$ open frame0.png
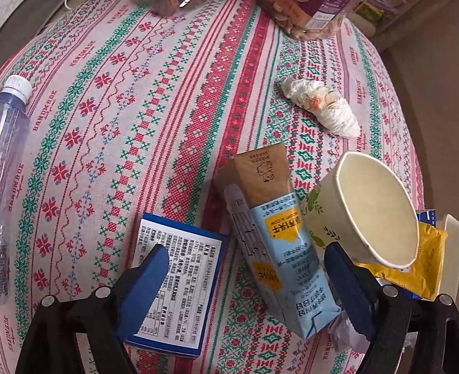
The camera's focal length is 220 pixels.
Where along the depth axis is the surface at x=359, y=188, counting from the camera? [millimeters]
116
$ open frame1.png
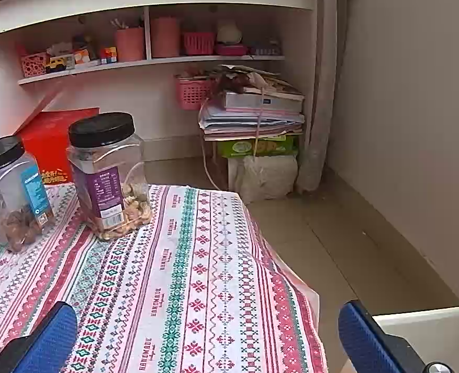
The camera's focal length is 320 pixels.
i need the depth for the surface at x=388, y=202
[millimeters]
821
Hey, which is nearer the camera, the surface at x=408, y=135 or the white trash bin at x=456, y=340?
white trash bin at x=456, y=340
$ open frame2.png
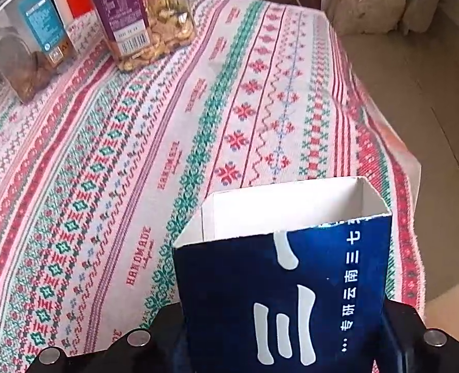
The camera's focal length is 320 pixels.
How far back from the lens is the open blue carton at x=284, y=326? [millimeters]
78
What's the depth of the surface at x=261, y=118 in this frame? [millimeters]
241
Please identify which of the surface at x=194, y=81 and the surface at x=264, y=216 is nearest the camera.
surface at x=264, y=216
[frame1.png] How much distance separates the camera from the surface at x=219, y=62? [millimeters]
1171
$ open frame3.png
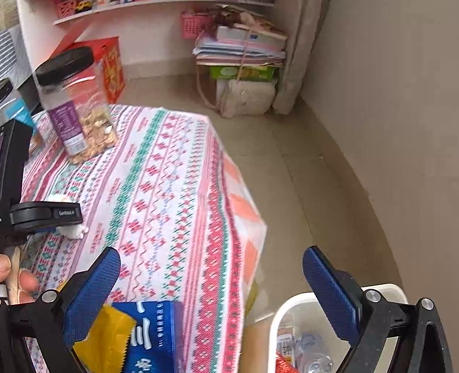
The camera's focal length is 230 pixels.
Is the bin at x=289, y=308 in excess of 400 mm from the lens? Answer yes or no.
no
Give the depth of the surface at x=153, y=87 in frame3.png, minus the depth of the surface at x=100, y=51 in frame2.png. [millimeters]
641
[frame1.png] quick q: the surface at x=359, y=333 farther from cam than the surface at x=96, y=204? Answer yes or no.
no
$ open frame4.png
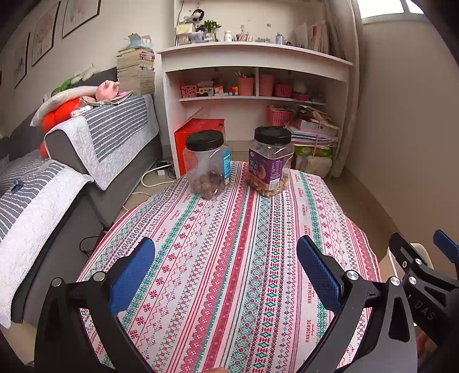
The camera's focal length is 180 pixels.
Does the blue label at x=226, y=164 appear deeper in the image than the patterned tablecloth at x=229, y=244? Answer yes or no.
yes
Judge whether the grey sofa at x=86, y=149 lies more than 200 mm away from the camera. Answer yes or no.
yes
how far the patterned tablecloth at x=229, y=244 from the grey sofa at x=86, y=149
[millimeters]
619
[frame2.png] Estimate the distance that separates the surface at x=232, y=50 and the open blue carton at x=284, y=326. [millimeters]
274
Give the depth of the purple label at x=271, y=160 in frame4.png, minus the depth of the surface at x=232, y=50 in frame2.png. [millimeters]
109
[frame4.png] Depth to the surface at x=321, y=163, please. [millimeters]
925
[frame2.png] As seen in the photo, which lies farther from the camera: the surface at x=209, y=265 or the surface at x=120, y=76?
surface at x=120, y=76
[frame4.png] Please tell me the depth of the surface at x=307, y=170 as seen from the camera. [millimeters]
949
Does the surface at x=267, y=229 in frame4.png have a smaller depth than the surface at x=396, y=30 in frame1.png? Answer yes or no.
yes
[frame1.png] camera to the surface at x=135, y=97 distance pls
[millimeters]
1244
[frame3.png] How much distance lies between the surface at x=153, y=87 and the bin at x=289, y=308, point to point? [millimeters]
1098
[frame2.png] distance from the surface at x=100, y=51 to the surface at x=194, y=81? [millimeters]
170
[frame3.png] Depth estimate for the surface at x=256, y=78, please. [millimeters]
759
